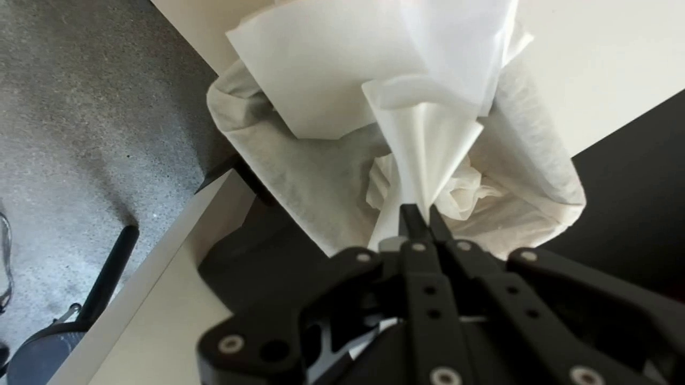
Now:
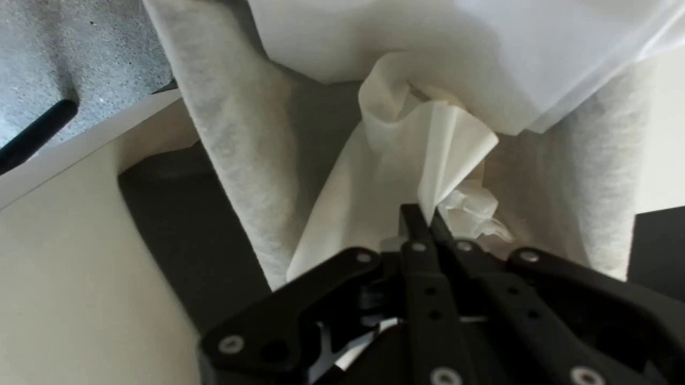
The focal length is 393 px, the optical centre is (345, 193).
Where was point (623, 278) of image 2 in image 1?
[579, 187]
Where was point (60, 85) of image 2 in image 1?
[119, 216]
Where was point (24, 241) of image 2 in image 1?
[151, 342]
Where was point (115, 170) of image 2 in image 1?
[194, 265]
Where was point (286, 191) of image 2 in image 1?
[339, 215]
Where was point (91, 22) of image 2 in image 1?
[127, 156]
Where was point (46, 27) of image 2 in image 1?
[94, 174]
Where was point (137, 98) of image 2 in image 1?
[183, 202]
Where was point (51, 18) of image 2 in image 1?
[96, 165]
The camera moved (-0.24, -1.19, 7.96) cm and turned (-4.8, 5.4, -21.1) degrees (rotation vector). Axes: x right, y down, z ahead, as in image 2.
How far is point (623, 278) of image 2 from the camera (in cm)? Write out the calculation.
In image 1: (579, 187)
Lens distortion: small
With the camera's turn undone = (579, 187) rotated by (4.8, -5.4, 21.1) degrees = (524, 230)
Shift in x = 524 - 623 = -99 px
Pixels from centre = 524 - 345 = 179 px
Depth = (focal length * move right - pixels from centre * move ahead) / shift = (393 * (-0.24) - 179 * 7.96) / (-99) = (-94.32 - 1424.84) / (-99) = -1519.16 / (-99) = 15.3 cm
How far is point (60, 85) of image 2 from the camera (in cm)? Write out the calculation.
In image 1: (119, 216)
Lens distortion: small
With the camera's turn undone = (119, 216) rotated by (4.8, -5.4, 21.1) degrees = (79, 88)
Shift in x = 79 - 60 = 19 px
Pixels from centre = 79 - 345 = -266 px
Depth = (focal length * move right - pixels from centre * move ahead) / shift = (393 * (-0.24) - (-266) * 7.96) / 19 = (-94.32 - (-2117.36)) / 19 = 2023.04 / 19 = 106.5 cm
